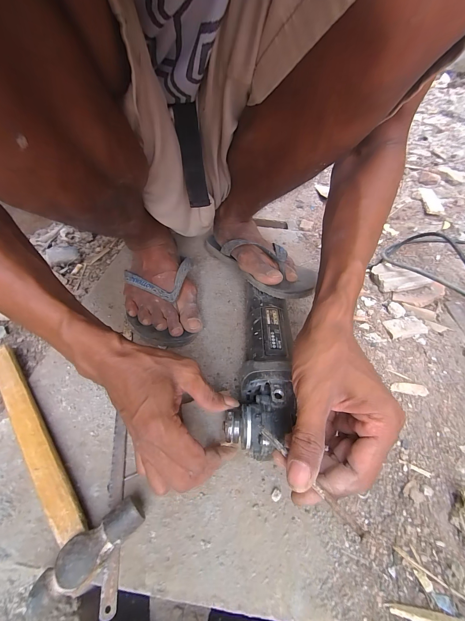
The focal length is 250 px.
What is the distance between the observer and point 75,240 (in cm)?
53.1

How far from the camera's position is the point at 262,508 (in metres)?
0.243

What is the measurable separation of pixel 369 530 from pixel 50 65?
397 mm

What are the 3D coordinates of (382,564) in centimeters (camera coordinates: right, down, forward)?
(12.9, 21.9, 21.7)

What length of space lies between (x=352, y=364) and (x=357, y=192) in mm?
187

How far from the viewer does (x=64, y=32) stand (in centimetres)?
11.8

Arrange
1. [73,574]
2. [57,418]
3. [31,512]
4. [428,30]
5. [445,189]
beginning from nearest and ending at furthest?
[428,30]
[73,574]
[31,512]
[57,418]
[445,189]

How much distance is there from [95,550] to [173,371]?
150mm

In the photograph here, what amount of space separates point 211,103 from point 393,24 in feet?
0.542

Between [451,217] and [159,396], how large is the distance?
0.660 metres

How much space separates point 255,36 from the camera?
0.159m

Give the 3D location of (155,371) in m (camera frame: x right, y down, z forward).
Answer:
(-0.066, 0.052, 0.217)

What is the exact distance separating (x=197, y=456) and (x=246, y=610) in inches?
5.03

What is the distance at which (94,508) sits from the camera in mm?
238

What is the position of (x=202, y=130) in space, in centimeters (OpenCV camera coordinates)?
(-3.2, -19.3, 26.9)

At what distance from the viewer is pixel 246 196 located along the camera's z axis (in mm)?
330

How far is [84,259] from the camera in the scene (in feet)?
1.678

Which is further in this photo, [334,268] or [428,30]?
[334,268]

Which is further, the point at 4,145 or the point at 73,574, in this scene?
the point at 73,574

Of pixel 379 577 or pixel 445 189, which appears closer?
pixel 379 577

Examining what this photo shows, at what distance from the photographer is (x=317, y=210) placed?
61.2cm

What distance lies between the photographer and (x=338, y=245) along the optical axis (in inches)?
9.97

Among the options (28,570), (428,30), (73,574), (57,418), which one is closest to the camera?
(428,30)
